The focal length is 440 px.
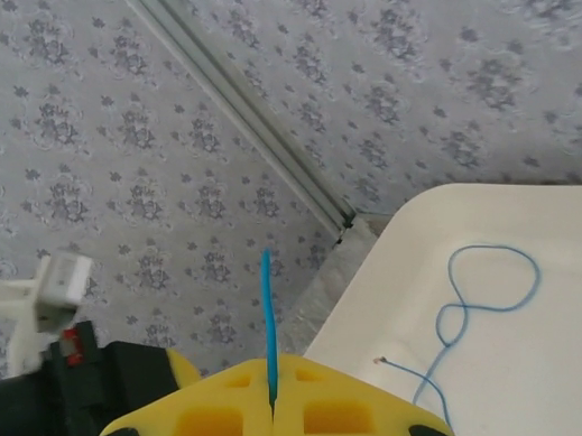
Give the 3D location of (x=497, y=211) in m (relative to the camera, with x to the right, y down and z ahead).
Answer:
(0.185, -0.006, 0.402)

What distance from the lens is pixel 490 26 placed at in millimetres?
305

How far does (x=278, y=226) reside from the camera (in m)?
0.63

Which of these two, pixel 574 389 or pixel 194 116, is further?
pixel 194 116

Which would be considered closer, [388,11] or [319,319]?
[388,11]

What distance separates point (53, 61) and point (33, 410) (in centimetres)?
38.5

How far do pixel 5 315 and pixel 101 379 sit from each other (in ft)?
0.30

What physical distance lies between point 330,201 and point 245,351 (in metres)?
0.25

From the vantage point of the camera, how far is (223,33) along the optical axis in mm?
495

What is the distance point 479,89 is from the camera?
1.157 feet

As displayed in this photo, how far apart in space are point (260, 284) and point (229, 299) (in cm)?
5.2

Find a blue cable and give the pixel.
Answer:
[267, 303]

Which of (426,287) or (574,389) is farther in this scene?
(426,287)

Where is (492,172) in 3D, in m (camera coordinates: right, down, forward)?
(0.189, -0.043, 0.419)

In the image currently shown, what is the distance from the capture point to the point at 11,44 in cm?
43.0

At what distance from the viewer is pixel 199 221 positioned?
0.56 meters

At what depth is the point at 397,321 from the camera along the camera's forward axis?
435mm

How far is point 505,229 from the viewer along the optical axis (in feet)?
1.35
